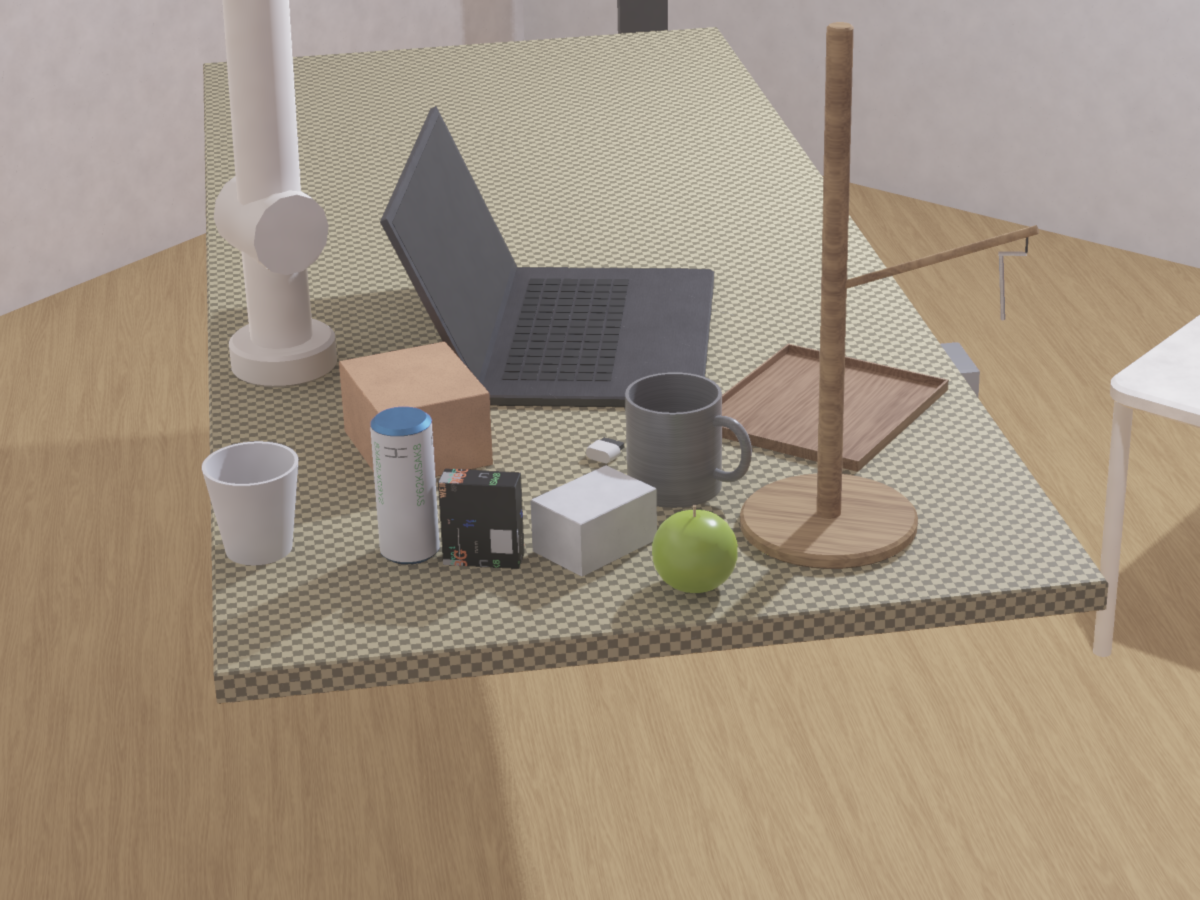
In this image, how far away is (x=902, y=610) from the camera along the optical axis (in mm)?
1975

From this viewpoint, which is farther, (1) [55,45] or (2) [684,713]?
(1) [55,45]

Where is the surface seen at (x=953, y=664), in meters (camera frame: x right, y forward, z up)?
(0.543, 3.559, -0.330)

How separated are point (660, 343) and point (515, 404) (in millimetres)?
191

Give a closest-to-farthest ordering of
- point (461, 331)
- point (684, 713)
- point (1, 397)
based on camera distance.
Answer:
point (461, 331) < point (684, 713) < point (1, 397)

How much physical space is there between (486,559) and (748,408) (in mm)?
390

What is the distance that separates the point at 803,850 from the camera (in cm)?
315.2

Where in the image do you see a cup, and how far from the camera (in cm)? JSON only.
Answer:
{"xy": [253, 499], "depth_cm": 201.5}

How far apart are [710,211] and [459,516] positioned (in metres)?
0.89

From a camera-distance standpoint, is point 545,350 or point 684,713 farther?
point 684,713

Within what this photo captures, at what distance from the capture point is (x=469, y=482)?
2.01 meters

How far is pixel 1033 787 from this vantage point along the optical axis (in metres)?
3.27

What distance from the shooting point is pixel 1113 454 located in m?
3.41

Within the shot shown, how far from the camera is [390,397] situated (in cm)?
217.9

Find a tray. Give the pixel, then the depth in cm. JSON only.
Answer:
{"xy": [793, 405], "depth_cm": 231.0}

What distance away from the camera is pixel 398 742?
3407 mm

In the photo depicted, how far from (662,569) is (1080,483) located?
2246mm

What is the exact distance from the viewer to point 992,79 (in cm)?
507.6

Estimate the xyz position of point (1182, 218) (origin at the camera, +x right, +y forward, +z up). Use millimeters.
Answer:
(1234, 4903, 490)
